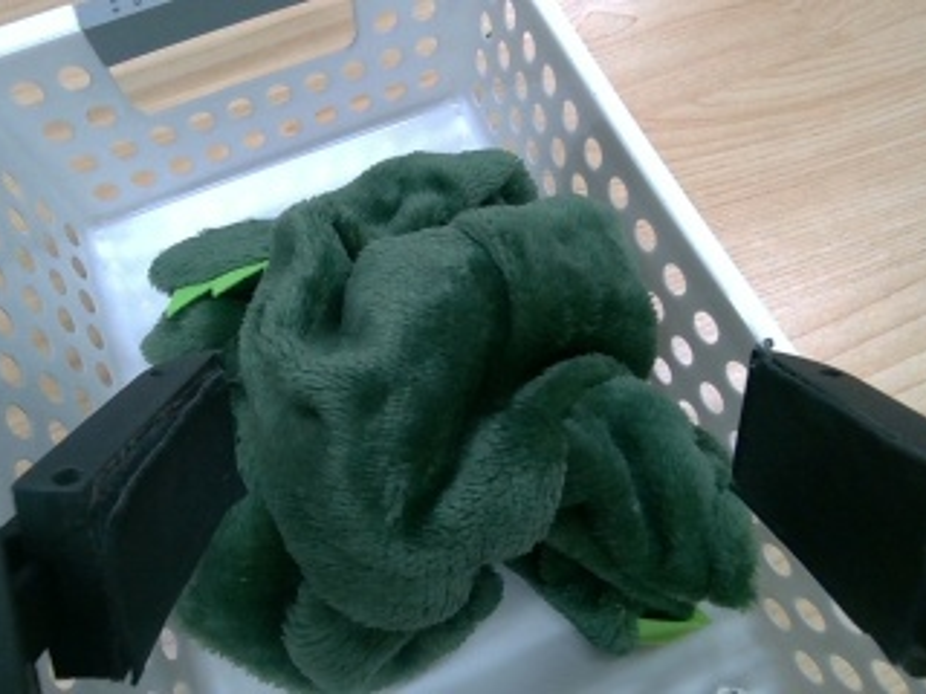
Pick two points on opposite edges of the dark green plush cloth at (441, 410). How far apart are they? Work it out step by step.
Physical size ≈ 12.6 cm
Endpoints: (404, 156), (474, 625)
Size in pixels = √((474 − 404)² + (625 − 156)²) = 474 px
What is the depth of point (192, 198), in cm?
24.0
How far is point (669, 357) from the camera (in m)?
0.17
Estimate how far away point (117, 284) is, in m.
0.23
